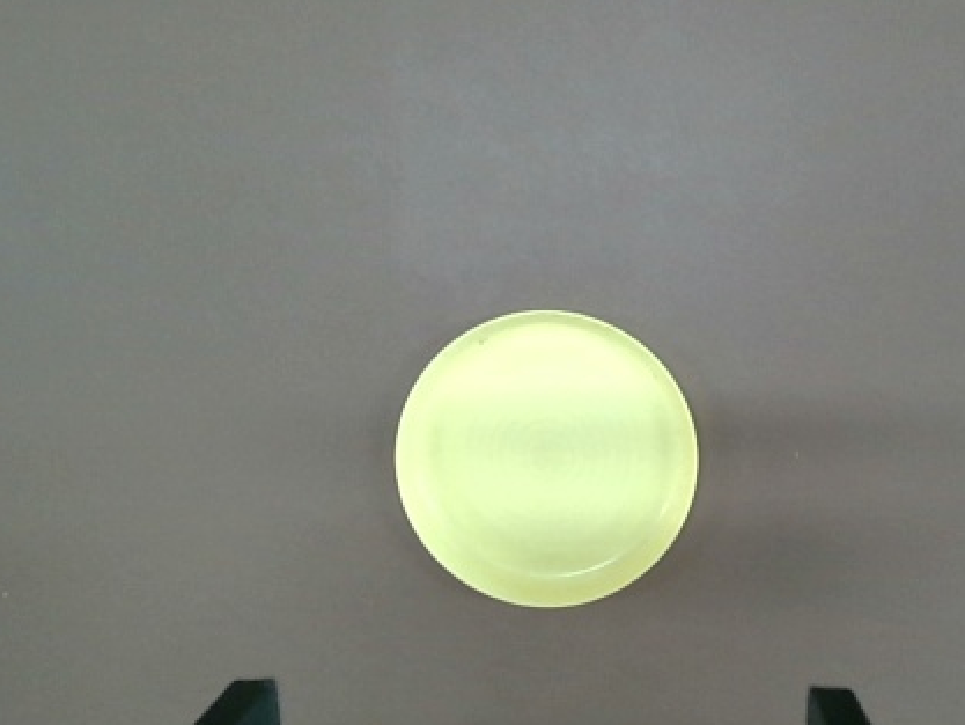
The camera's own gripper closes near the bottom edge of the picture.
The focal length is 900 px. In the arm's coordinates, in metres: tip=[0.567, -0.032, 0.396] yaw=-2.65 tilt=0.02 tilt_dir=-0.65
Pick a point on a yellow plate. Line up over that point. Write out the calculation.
Yellow plate: at (544, 455)
Going straight down, the gripper lands at: (592, 413)
Error right in the picture ~ -0.031 m
Error up in the picture ~ -0.026 m
Picture right, in the arm's axes = (cos(yaw), sin(yaw)) = (cos(-2.65), sin(-2.65)) = (-0.882, -0.472)
Picture up, in the arm's axes = (-sin(yaw), cos(yaw)) = (0.472, -0.882)
Move = error right * picture right + error up * picture up = -0.031 * (-0.882, -0.472) + (-0.026) * (0.472, -0.882) = (0.015, 0.038) m
Target = tip + move = (0.567, -0.032) + (0.015, 0.038) = (0.582, 0.006) m
Distance to move = sqrt(0.015**2 + 0.038**2) = 0.041 m
Already lined up (within 0.02 m)? 0.041 >= 0.02, so no
